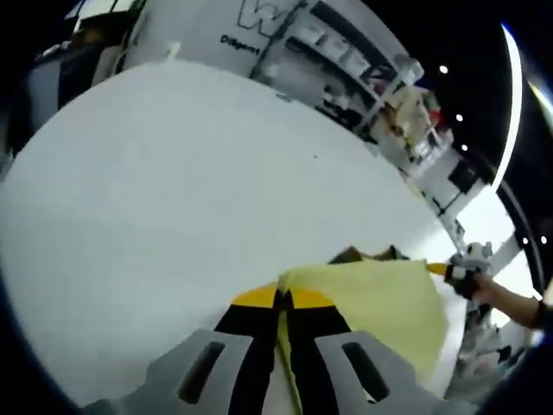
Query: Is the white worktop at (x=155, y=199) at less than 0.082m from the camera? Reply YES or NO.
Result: NO
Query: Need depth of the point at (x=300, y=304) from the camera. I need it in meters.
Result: 0.087m
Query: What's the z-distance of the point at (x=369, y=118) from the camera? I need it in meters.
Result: 2.066m
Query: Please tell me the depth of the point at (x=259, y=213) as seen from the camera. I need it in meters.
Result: 0.184m
